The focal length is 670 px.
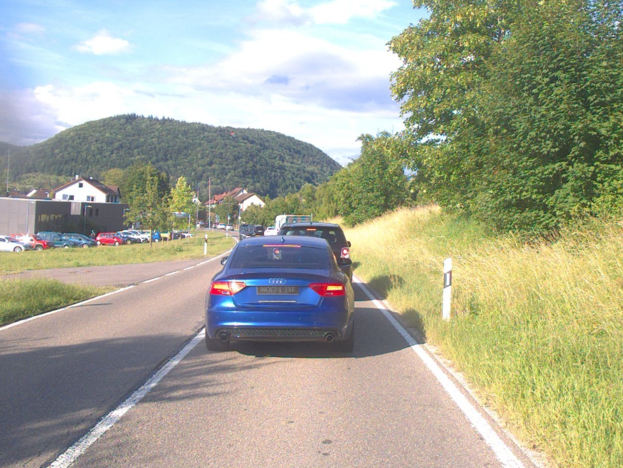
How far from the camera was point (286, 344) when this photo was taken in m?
8.21

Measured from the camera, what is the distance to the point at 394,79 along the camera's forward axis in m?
23.8

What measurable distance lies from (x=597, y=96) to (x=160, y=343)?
13.0 m

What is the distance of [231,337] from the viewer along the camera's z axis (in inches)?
299

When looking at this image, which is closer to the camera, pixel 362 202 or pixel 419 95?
pixel 419 95

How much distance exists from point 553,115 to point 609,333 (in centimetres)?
1021

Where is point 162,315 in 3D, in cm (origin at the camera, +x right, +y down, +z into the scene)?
(-252, 131, 1149)

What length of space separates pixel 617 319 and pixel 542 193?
11.5 meters

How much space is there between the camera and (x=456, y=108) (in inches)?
949

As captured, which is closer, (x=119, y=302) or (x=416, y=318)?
(x=416, y=318)

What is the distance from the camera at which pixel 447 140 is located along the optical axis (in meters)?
28.2

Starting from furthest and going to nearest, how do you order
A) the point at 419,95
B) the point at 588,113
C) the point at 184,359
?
the point at 419,95 → the point at 588,113 → the point at 184,359

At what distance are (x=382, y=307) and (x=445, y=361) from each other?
17.6ft

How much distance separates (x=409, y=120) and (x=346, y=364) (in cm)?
2084

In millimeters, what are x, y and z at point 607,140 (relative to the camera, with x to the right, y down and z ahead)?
(8577, -2573, 18975)

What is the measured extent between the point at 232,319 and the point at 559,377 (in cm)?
348

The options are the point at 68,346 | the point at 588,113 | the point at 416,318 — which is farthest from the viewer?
the point at 588,113

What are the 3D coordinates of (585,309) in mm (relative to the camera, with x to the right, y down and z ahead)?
(3717, 976, 8941)

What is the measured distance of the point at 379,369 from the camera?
7323 millimetres

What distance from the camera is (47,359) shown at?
767 centimetres

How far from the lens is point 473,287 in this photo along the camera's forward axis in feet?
42.6

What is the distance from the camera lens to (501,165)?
59.6 feet

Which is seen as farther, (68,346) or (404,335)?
(404,335)
